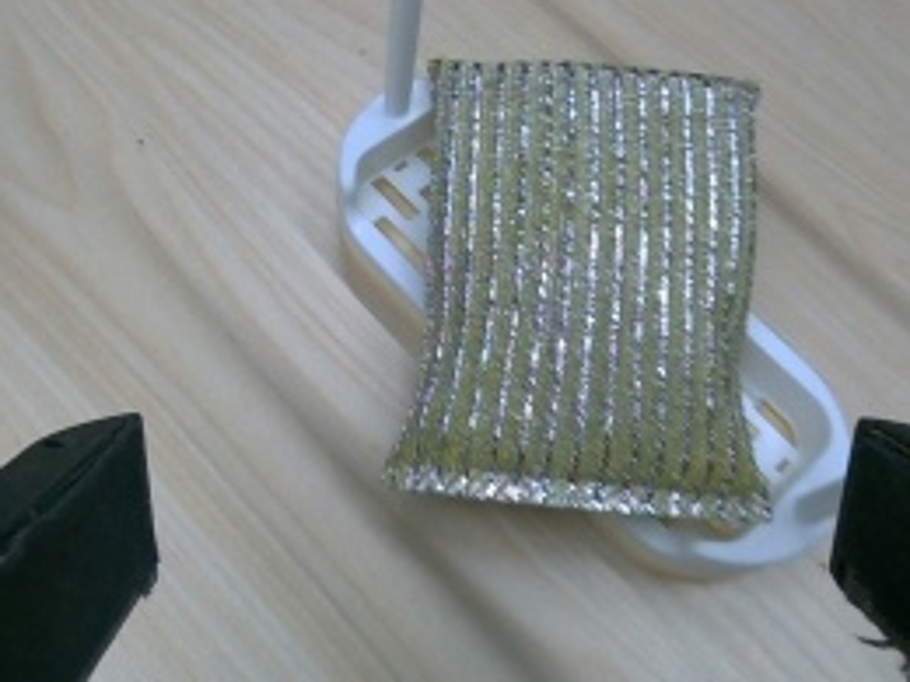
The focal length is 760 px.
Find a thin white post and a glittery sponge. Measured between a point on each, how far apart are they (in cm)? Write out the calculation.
Thin white post: at (400, 40), depth ≈ 19.7 cm
Glittery sponge: at (586, 278), depth ≈ 19.5 cm
Gap in the image plane ≈ 7.8 cm
Depth gap = 19.7 - 19.5 = 0.2 cm
Distance = √(gap in the image plane² + depth gap²) = √(7.8² + 0.2²) = 7.8 cm
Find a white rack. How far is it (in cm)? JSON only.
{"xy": [383, 194], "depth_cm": 22.7}
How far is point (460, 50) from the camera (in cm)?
26.5
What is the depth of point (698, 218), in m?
0.20
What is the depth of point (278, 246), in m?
0.23
